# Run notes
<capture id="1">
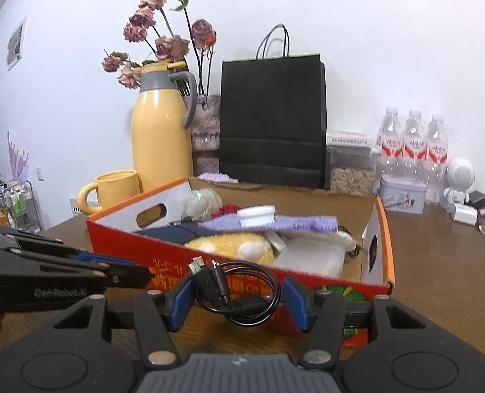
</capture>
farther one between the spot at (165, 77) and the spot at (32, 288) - The spot at (165, 77)
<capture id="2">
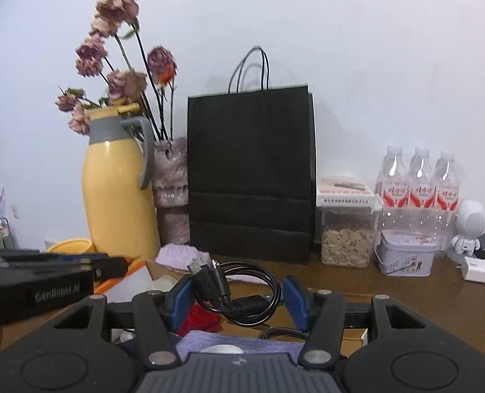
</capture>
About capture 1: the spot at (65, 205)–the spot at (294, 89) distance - 133.0 cm
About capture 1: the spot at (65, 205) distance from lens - 123.8 cm
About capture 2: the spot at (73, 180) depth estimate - 84.5 cm
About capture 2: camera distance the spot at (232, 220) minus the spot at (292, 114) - 8.9 cm
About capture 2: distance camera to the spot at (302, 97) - 41.5 cm
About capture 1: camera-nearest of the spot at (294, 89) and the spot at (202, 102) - The spot at (294, 89)
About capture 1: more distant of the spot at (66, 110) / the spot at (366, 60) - The spot at (66, 110)
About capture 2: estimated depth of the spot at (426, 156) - 43.3 cm
